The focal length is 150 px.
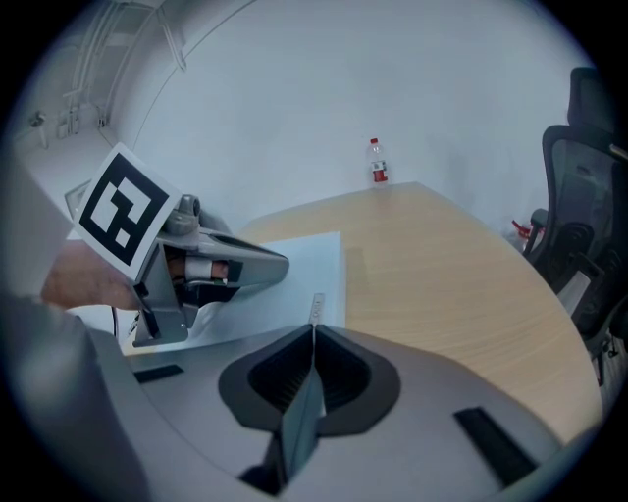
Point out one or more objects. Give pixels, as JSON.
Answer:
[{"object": "small thin metal strip", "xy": [314, 307]}]

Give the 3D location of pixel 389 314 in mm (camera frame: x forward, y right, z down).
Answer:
(162, 91, 79)

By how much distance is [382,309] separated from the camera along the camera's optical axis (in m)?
0.172

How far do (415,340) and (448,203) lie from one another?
1.464 feet

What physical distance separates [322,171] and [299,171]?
0.394 ft

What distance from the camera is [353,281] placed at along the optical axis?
0.227 metres

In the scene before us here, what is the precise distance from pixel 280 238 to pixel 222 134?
787 mm

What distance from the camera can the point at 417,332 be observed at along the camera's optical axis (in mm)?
131

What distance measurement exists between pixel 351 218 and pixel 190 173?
3.883 ft

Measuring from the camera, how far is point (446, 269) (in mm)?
181

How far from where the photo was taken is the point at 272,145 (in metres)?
0.667

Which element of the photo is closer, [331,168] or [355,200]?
[355,200]

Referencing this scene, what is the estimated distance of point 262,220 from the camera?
0.821 meters

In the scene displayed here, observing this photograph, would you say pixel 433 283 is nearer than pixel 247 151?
Yes

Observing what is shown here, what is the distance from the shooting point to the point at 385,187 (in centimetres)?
64.2

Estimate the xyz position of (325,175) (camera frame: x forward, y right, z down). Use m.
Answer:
(0.714, 0.052, -0.387)

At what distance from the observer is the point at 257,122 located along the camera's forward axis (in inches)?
23.66
